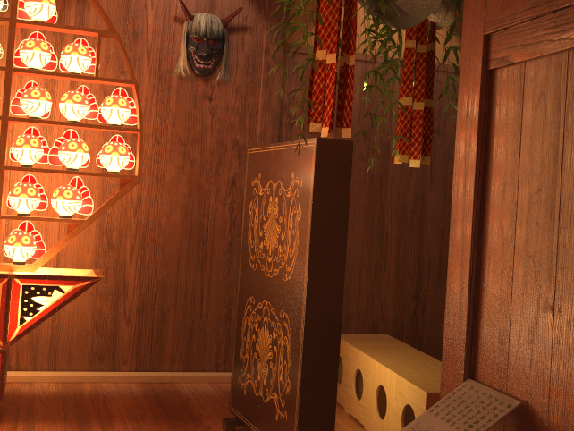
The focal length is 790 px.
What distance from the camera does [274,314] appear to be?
3.16 metres

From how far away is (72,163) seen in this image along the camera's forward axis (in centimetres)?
361

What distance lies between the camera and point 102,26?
4.22 m

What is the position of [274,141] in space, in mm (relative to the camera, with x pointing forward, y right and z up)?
(4515, -69, 424)

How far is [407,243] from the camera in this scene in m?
4.79

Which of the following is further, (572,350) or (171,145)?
(171,145)

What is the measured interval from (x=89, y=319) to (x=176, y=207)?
0.75 m

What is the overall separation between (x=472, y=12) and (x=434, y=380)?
1596 mm

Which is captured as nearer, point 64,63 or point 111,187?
point 64,63

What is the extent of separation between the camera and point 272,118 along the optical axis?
14.8 ft

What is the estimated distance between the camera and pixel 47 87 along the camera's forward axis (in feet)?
13.6

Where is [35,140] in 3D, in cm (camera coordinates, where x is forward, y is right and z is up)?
(356, -114, 34)

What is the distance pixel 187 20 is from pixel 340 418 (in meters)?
2.25

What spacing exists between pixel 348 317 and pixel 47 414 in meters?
1.85

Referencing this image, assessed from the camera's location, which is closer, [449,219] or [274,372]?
[274,372]

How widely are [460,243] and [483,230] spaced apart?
0.30 ft

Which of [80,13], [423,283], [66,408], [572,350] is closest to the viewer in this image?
[572,350]

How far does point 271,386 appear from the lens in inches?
123

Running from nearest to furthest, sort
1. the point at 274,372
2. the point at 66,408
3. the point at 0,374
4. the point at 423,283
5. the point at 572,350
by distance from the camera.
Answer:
the point at 572,350 < the point at 274,372 < the point at 0,374 < the point at 66,408 < the point at 423,283

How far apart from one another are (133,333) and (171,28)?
66.5 inches

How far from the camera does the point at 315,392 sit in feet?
9.49

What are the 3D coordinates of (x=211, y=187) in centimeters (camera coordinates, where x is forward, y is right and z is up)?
(443, -42, 16)

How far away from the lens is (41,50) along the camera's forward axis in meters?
3.53
